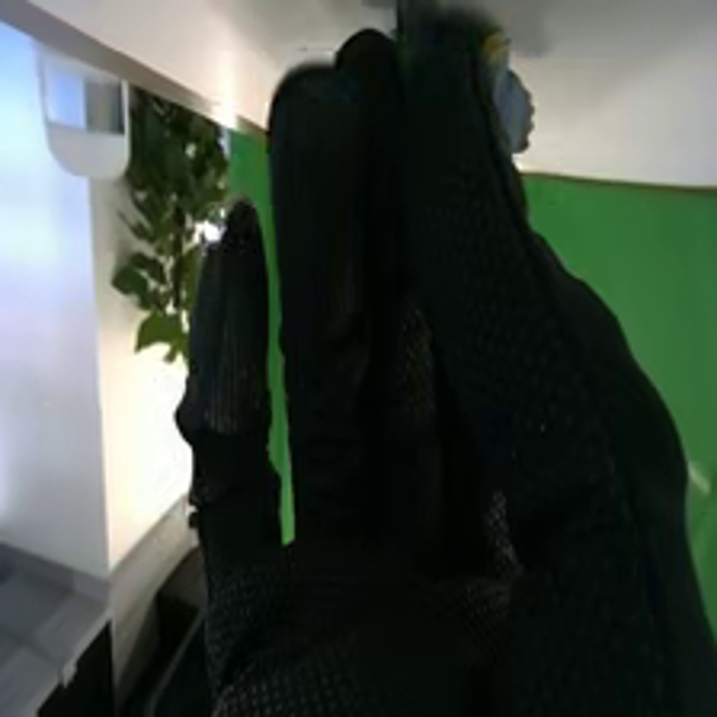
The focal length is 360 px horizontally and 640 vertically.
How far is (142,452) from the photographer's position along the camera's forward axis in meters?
2.764

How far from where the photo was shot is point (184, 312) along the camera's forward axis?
2660mm

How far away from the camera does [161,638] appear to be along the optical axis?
3.061 m

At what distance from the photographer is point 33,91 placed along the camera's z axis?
2.148 meters

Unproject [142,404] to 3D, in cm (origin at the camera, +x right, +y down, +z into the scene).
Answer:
(-166.0, 21.0, 272.0)

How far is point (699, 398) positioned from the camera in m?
1.078

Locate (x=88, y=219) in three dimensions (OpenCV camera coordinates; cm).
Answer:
(-171.7, -48.2, 224.7)

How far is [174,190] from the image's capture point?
2.456m

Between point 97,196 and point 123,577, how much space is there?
158.2 centimetres

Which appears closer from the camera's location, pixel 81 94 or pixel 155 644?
pixel 81 94

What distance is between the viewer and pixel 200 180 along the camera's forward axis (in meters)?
2.505

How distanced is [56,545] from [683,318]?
3.619 metres

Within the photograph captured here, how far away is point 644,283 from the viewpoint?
3.495 feet

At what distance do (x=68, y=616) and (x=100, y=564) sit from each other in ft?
0.967

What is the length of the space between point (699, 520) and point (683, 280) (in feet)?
1.386

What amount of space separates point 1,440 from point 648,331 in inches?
145.51

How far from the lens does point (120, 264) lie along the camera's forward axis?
2441mm

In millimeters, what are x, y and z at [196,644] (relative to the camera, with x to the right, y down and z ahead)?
(-1297, 1282, 2826)

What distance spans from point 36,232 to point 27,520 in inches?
47.59
